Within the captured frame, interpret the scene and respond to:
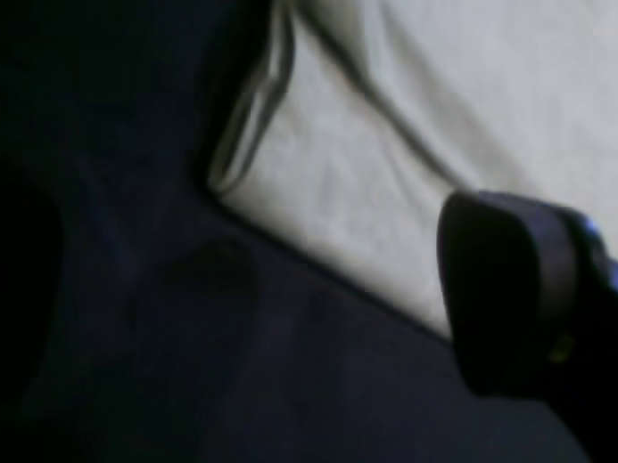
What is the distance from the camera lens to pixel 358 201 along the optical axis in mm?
173

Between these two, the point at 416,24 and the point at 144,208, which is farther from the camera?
the point at 416,24

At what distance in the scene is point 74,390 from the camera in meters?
0.110

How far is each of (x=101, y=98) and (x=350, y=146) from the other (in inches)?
3.36

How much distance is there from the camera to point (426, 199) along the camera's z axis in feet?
0.647

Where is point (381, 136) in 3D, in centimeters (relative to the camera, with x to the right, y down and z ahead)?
(2.6, -3.5, 18.4)

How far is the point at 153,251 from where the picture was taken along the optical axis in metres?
0.125

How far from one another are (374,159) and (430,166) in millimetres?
32

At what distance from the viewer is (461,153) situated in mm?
217

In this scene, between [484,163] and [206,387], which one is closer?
[206,387]

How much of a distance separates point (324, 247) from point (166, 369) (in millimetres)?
64

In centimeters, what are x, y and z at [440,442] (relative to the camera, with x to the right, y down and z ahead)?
(5.0, 8.2, 19.0)

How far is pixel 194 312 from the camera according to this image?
0.430ft

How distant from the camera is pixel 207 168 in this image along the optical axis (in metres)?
0.137

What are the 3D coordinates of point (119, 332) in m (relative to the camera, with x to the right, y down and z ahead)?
(-0.048, 0.026, 0.118)

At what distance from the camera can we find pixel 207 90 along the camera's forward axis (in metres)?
0.140

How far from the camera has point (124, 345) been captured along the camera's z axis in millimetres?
118

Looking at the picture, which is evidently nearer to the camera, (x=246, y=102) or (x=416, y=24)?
(x=246, y=102)

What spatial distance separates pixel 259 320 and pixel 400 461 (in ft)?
0.264

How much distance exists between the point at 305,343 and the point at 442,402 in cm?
7.3

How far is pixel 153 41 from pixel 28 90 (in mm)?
37
